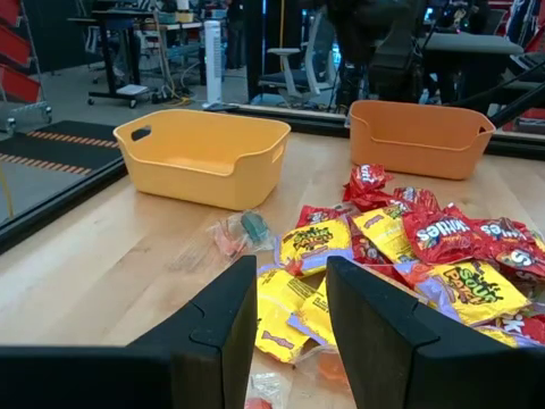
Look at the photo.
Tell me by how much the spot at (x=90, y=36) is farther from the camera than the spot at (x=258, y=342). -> The gap is 168 inches.
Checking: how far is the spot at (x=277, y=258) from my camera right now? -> 14 inches or so.
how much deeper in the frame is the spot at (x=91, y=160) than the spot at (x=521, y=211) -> Just about 94 inches.
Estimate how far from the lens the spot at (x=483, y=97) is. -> The depth is 40 inches.
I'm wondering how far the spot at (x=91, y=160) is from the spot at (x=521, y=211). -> Roughly 117 inches in a straight line.
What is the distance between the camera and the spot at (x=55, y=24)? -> The spot at (x=55, y=24) sits about 161 inches away.
